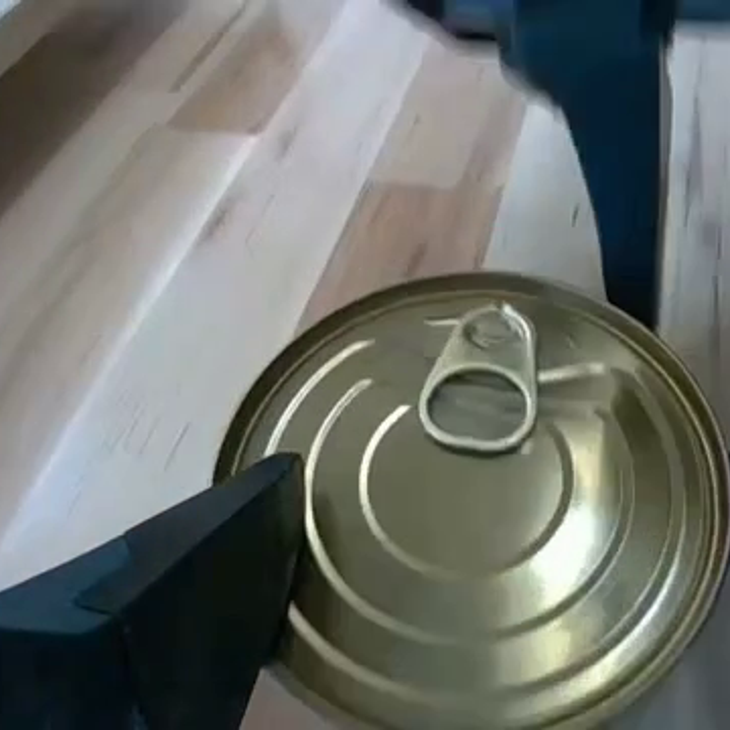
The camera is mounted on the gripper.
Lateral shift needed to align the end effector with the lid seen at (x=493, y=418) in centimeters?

left by 0.4 centimetres

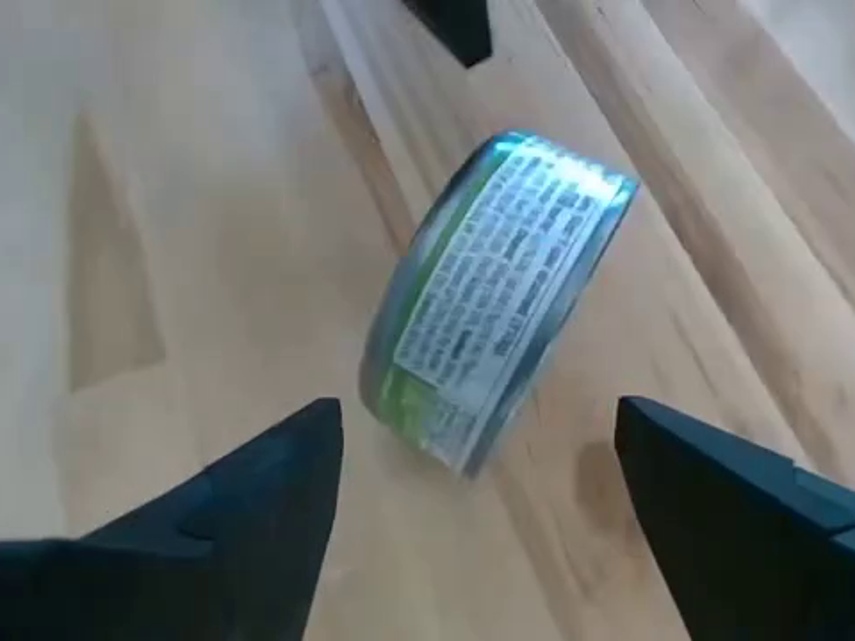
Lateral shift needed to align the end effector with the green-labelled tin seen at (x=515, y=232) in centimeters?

right by 0.7 centimetres

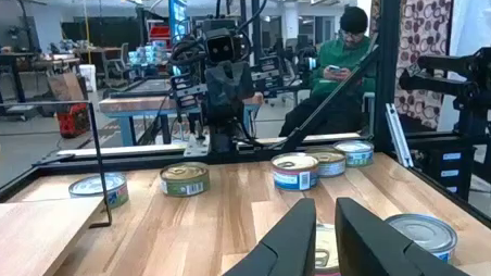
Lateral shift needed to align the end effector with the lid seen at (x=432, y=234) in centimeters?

right by 14.3 centimetres

